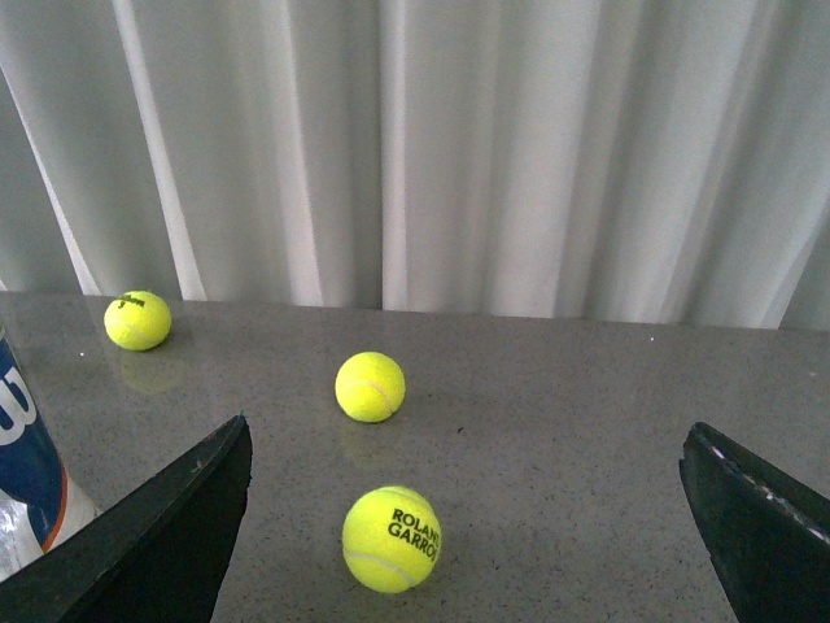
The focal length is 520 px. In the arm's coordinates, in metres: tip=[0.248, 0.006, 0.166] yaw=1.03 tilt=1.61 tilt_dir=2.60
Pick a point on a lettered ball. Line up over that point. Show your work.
Lettered ball: pixel (391, 537)
Going straight down, the gripper lands: below the picture
Gap right in the picture ≈ -0.027 m
Gap up in the picture ≈ 0.148 m
Picture right, in the arm's axes = (cos(yaw), sin(yaw)) = (cos(1.03), sin(1.03)) = (0.515, 0.857)
Picture up, in the arm's axes = (-sin(yaw), cos(yaw)) = (-0.857, 0.515)
Move = gap right · picture right + gap up · picture up = -0.027 · (0.515, 0.857) + 0.148 · (-0.857, 0.515) = (-0.141, 0.053) m
Goal = tip + move = (0.248, 0.006) + (-0.141, 0.053) = (0.107, 0.059) m
Length of the move = √((-0.141)² + 0.053²) = 0.151 m
Lined up to begin with (within 0.02 m)? 0.151 ≥ 0.02, so no
